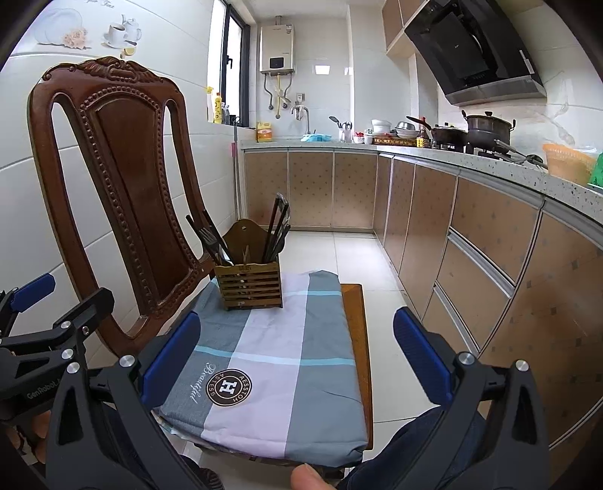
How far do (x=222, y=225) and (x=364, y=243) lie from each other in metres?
1.110

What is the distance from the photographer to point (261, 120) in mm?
2164

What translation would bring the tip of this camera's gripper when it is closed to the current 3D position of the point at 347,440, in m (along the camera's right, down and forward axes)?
(0.066, 0.235, 0.101)

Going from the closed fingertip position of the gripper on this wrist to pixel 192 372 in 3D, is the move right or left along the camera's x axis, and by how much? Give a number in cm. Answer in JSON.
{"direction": "left", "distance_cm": 19.5}

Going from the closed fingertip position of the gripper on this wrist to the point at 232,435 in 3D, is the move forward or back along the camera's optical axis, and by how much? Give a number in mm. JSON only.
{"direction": "forward", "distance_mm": 112}

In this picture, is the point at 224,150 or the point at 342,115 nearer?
the point at 224,150

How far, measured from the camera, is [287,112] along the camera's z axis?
2.098 metres

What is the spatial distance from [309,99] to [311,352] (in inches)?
91.10

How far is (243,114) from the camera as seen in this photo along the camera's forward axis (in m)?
2.053

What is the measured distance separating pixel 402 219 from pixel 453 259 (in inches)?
23.53

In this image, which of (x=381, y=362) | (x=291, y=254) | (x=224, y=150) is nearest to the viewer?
(x=381, y=362)

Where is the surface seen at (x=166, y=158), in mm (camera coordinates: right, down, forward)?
(-582, -378, 846)

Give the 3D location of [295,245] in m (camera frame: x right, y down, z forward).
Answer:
(-0.030, 0.011, 1.827)

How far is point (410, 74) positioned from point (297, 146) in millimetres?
1302

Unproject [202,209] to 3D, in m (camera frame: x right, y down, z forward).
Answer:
(-0.250, -0.092, 0.560)

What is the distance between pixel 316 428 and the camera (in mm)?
253

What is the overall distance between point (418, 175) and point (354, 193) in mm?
920

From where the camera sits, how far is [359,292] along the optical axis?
1.890 ft

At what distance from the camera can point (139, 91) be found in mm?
323

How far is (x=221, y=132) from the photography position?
1.364m

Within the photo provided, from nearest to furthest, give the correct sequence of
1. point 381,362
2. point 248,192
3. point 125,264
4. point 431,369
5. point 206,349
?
point 431,369, point 125,264, point 206,349, point 381,362, point 248,192

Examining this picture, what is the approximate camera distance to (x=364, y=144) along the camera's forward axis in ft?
5.654

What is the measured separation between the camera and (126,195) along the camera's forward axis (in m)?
0.324

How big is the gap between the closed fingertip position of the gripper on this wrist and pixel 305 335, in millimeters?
342

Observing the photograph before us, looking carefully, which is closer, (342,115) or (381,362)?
(381,362)

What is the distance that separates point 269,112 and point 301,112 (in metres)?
0.347

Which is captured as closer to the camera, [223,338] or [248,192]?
[223,338]
